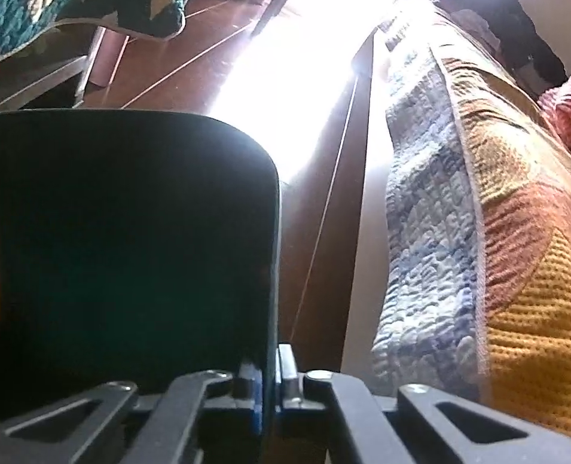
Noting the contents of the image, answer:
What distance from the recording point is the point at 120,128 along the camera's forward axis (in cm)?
19.6

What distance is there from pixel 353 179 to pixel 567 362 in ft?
2.72

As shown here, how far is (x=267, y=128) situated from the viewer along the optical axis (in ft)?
3.25

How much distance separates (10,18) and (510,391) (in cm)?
50.9

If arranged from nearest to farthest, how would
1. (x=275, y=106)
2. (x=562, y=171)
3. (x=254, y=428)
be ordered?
(x=254, y=428) → (x=562, y=171) → (x=275, y=106)

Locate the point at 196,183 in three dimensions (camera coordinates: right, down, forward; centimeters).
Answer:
(-4.1, -2.3, 20.5)

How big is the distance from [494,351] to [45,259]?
24.8 cm

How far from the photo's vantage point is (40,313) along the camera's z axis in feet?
0.75

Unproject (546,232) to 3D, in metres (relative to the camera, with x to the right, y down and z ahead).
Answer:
(0.165, -0.001, 0.247)

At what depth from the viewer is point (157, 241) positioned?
217 mm

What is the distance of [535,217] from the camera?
26.3 cm

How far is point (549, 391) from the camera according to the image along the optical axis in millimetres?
174

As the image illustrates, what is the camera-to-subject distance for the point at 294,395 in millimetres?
100

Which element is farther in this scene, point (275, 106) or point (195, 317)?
point (275, 106)

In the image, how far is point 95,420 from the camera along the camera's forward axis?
0.07 metres

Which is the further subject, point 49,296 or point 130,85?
point 130,85

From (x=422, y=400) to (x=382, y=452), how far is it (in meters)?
0.02

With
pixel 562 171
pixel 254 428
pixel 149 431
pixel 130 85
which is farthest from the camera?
pixel 130 85

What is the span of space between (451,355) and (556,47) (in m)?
1.72

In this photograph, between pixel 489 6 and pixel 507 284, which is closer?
pixel 507 284

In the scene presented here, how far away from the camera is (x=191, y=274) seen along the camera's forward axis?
8.59 inches

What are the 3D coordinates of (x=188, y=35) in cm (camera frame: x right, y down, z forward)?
(-25.7, -53.4, 110.4)

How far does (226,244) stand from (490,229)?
190 millimetres
